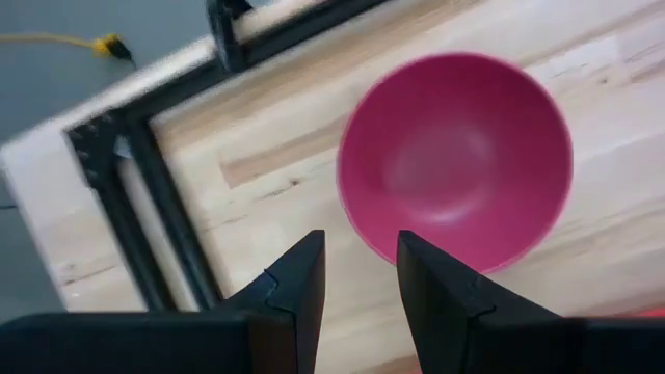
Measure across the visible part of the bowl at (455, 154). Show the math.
Physical size ≈ 15.1 cm
Edges: (338, 148), (571, 172)
Apparent size = √((571 - 338)² + (172 - 148)²) = 234 px
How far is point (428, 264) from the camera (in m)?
0.080
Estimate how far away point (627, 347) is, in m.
0.035
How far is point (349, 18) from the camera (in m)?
0.290
